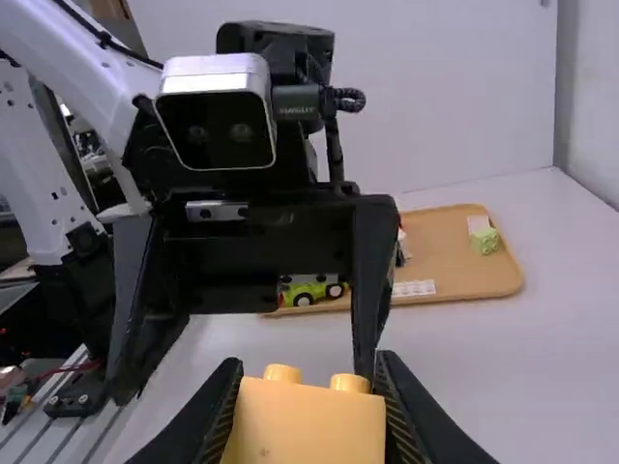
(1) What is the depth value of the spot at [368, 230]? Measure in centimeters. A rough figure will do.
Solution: Close to 16cm.
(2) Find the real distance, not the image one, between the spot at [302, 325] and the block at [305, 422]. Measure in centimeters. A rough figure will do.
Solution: I'd say 45cm.
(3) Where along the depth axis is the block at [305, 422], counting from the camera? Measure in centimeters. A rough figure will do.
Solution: 8cm or so.
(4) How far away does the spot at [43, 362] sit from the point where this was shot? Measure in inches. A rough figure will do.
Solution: About 25in.
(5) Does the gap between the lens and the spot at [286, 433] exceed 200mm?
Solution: no
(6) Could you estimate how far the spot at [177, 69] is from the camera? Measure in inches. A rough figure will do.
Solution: It's 6in away.
